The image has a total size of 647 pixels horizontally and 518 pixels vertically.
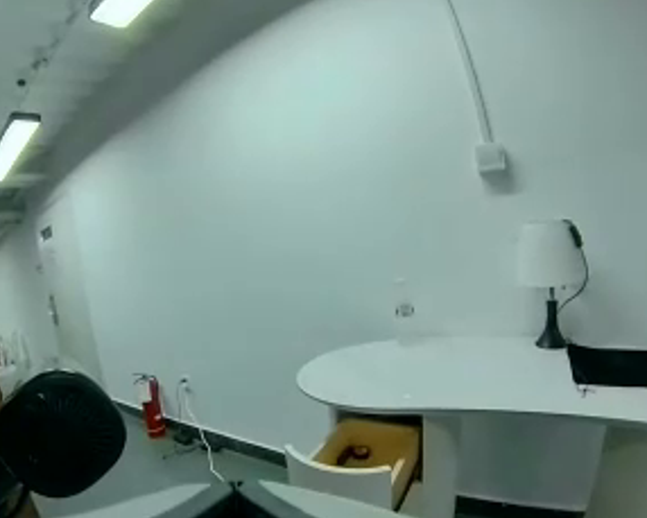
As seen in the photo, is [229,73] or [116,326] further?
[116,326]

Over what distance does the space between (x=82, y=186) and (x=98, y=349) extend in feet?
4.700

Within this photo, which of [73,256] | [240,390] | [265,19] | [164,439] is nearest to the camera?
[265,19]

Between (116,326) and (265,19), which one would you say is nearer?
(265,19)

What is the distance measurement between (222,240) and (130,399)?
1765 millimetres

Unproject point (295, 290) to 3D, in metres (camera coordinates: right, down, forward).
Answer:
(-0.122, 0.138, 1.513)

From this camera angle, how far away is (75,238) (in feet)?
8.190

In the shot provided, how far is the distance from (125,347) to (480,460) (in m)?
2.417

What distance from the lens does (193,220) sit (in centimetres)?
177.7

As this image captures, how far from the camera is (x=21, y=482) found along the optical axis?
0.349ft

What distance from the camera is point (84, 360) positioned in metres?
2.705

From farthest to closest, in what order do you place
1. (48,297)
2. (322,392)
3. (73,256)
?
(48,297) → (73,256) → (322,392)

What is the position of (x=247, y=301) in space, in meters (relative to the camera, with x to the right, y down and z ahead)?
(-0.368, 0.208, 1.650)

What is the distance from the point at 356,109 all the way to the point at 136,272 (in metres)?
1.701

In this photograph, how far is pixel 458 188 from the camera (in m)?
1.174

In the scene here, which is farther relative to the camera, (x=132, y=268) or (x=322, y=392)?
(x=132, y=268)

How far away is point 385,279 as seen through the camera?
4.329ft

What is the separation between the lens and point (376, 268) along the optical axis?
1.330 m

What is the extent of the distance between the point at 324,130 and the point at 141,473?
204.1 centimetres

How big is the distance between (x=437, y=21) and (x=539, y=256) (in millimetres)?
853

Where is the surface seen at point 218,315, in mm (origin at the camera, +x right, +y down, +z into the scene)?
(-557, 297, 1757)

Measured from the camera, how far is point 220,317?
1.748 m

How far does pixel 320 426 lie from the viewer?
59.25 inches
